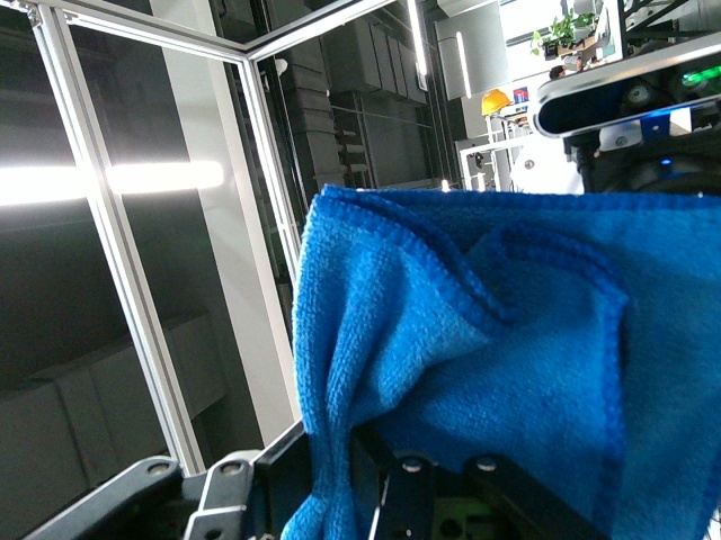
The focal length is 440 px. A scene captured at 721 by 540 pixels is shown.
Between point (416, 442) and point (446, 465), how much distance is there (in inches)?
0.42

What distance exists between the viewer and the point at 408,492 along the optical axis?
10.0 centimetres

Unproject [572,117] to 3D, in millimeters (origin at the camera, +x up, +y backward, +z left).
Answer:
(75, -211, -102)

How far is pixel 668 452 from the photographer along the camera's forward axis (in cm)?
12.5

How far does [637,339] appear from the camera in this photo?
12.6cm

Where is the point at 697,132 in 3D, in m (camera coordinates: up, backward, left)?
(0.065, -0.200, -0.155)

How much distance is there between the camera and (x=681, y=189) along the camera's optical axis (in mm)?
195

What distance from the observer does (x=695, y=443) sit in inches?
4.95

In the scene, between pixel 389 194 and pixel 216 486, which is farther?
pixel 389 194

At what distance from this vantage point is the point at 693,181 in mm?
194

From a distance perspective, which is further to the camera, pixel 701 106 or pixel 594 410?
pixel 701 106

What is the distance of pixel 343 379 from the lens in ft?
0.394

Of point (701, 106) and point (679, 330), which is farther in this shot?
point (701, 106)

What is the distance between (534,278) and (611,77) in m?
0.139

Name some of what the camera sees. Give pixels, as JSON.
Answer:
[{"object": "bright strip light", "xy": [163, 178]}]

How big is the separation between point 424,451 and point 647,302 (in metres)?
0.077

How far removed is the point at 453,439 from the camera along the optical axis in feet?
0.410

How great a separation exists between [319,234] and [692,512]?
0.134 metres
